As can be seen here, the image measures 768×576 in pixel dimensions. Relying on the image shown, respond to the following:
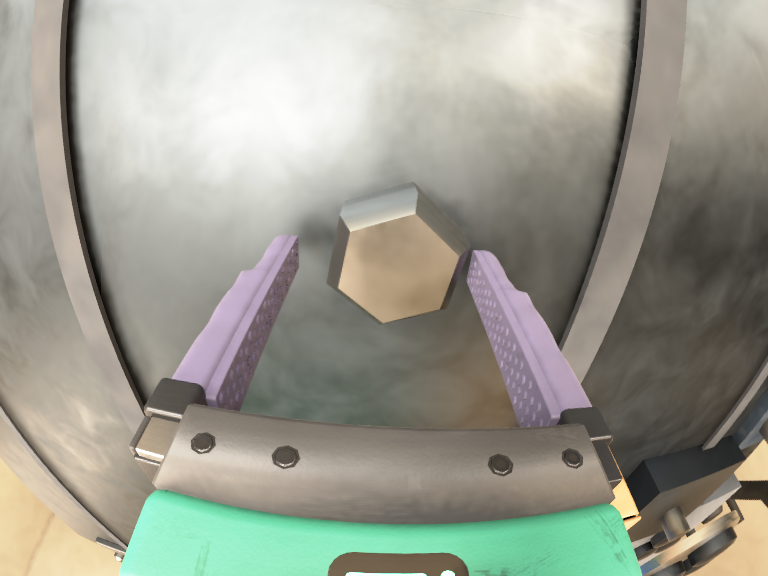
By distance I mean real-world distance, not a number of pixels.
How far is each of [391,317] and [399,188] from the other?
0.061 metres

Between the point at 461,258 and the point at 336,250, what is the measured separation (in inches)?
2.21

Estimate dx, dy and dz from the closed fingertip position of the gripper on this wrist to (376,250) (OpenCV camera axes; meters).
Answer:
(-0.004, -0.002, -0.014)

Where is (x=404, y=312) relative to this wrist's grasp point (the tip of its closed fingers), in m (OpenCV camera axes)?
(0.009, 0.025, 0.001)

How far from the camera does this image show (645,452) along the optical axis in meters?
0.306

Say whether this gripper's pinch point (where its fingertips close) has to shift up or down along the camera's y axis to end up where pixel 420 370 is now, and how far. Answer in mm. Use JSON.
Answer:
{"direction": "down", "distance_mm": 67}

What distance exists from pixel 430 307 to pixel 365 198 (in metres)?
0.060

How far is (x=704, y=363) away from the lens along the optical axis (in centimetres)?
23.9

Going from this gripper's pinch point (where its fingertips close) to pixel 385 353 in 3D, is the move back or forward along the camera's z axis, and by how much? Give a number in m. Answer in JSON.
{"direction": "forward", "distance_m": 0.052}

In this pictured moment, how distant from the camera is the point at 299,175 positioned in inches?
6.52

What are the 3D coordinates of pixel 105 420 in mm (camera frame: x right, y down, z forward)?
(-283, 135, 272)

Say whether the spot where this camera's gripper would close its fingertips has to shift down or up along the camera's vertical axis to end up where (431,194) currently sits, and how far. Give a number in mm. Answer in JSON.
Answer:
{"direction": "up", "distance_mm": 32}

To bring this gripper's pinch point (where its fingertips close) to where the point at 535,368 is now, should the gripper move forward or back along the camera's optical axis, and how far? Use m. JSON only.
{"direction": "back", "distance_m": 0.073}

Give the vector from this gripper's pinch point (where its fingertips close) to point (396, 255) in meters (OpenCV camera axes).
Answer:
(0.005, 0.000, -0.013)

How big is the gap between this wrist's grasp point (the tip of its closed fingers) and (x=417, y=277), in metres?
0.019

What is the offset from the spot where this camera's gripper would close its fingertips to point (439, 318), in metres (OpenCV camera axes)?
(0.032, 0.032, 0.040)

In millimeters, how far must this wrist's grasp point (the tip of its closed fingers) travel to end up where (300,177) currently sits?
57

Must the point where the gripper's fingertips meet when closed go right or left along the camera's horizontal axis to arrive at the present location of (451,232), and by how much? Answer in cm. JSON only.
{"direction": "right", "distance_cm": 2.9}

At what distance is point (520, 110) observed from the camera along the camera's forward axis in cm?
14.9

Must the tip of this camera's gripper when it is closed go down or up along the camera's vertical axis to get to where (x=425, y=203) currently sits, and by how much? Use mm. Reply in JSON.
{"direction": "up", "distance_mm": 22}
